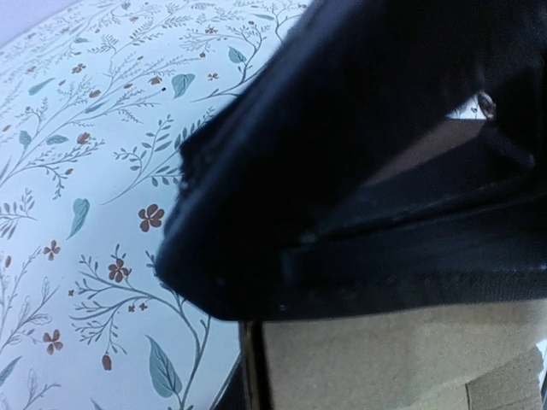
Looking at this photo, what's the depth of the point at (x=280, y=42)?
26 centimetres
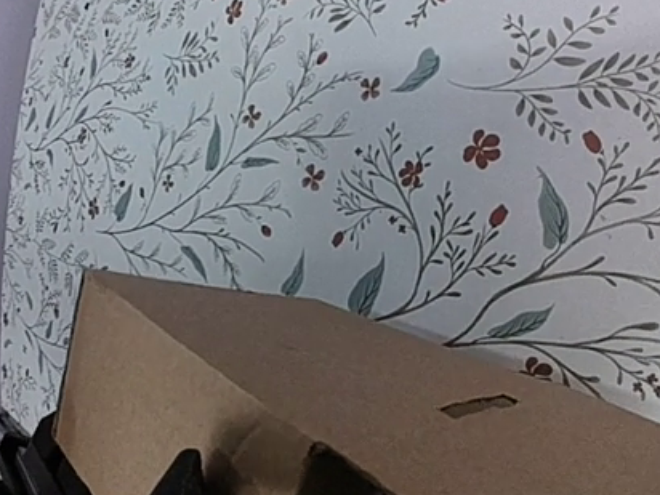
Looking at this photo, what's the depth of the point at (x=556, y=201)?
20 centimetres
